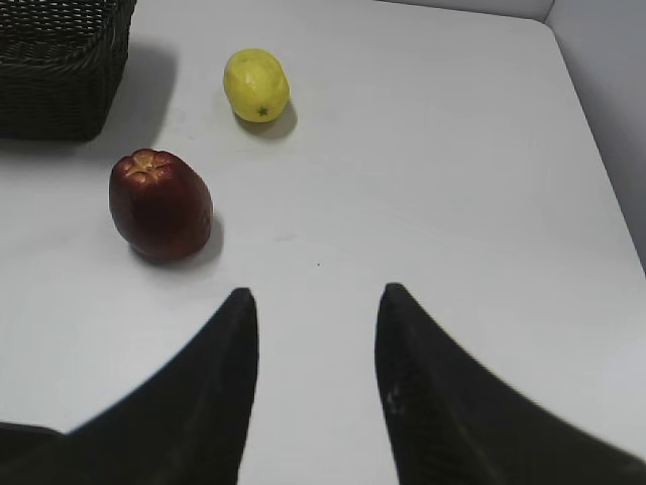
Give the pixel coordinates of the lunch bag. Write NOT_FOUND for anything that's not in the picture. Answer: NOT_FOUND
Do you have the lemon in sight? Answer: Yes.
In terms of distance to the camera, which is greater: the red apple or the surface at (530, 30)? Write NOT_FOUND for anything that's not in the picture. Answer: surface at (530, 30)
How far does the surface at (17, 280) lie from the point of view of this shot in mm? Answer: 406
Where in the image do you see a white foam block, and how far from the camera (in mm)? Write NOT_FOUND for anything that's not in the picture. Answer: NOT_FOUND
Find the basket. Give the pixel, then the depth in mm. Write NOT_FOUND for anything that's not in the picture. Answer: (55, 71), 413 mm
